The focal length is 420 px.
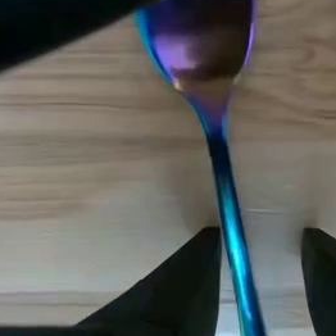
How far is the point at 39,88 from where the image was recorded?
99 mm

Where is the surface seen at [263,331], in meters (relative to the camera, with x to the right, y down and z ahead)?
(0.026, 0.045, 0.112)

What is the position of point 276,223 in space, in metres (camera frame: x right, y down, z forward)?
(0.028, 0.015, 0.105)

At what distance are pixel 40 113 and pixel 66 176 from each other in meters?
0.02

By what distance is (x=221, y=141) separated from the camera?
0.309ft

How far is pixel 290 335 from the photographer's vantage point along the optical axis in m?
0.12

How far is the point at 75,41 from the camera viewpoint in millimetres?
92

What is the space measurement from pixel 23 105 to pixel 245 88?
0.05 m

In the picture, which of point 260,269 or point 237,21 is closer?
point 237,21

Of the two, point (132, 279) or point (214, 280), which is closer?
point (214, 280)

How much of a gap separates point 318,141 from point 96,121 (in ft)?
0.17

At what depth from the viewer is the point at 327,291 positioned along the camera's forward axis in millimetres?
82

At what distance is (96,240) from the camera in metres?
0.12

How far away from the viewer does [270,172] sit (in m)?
0.10

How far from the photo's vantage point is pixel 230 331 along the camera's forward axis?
122 mm

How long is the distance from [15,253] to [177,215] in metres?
0.05
